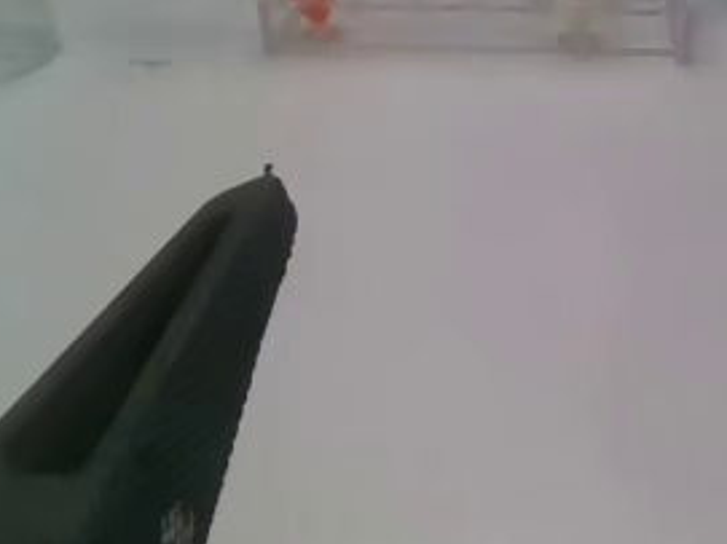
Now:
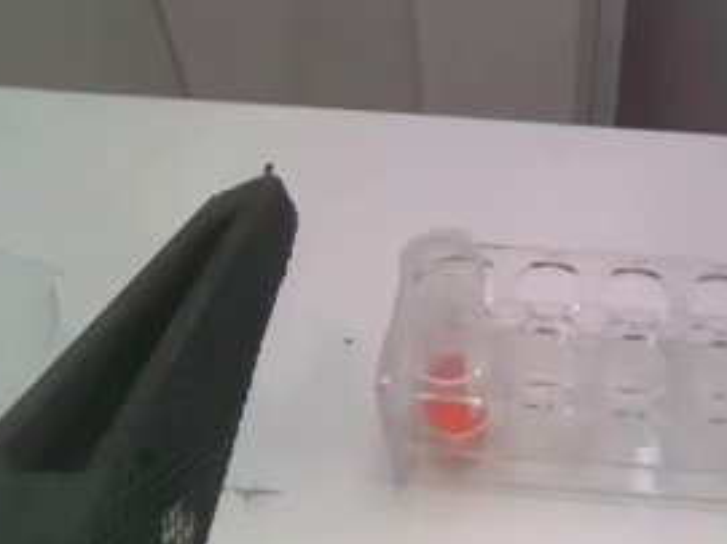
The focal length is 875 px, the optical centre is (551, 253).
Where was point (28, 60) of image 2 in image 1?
out of view
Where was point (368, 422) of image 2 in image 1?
[249, 29]
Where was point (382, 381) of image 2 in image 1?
out of view
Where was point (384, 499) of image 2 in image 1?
[257, 62]
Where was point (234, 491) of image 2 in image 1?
[139, 62]
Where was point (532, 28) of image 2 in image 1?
out of view
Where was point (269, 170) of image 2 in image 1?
out of view
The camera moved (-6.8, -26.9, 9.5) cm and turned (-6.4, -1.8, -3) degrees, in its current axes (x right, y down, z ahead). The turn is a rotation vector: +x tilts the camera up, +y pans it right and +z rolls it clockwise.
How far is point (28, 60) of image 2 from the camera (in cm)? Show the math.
In image 1: out of view, so can't triangulate
Estimated depth ≈ 134.1 cm
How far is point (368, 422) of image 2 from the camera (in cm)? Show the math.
In image 1: (249, 29)
Lens distortion: small
Without the rotation = (249, 29) rotated by (6.4, 1.8, 3) degrees = (284, -91)
Parallax in y = -91 - 422 = -513 px
Pixels from centre = -91 - 253 = -344 px
Depth = (focal length · move down - pixels from centre · move ahead) / parallax = (875 · (-26.9) - (-344) · 9.5) / (-513) = (-23537.5 - (-3268)) / (-513) = -20269.5 / (-513) = 39.5 cm
